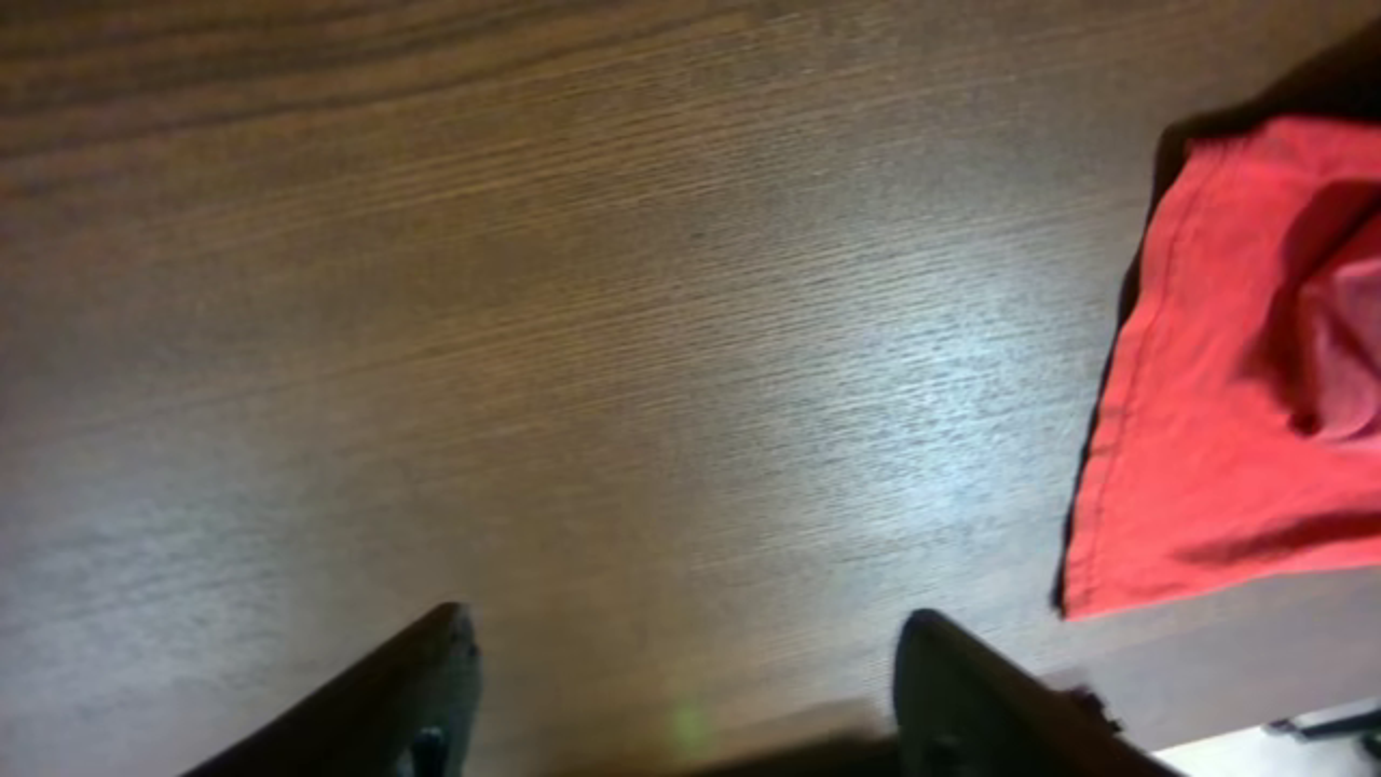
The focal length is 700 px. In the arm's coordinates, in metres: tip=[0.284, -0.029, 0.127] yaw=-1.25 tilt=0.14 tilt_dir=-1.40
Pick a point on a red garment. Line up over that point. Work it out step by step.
Red garment: at (1231, 486)
Going straight down, the gripper lands at: (626, 309)
Gap right in the picture ~ 0.240 m
Gap up in the picture ~ -0.085 m
Picture right, in the arm's axes = (cos(yaw), sin(yaw)) = (cos(-1.25), sin(-1.25)) = (0.315, -0.949)
Picture up, in the arm's axes = (-sin(yaw), cos(yaw)) = (0.949, 0.315)
Move = gap right * picture right + gap up * picture up = 0.240 * (0.315, -0.949) + (-0.085) * (0.949, 0.315) = (-0.005, -0.255) m
Goal = tip + move = (0.284, -0.029) + (-0.005, -0.255) = (0.279, -0.284) m
Distance to move = sqrt((-0.005)**2 + (-0.255)**2) = 0.255 m
Lined up to begin with (within 0.02 m)? 0.255 >= 0.02, so no
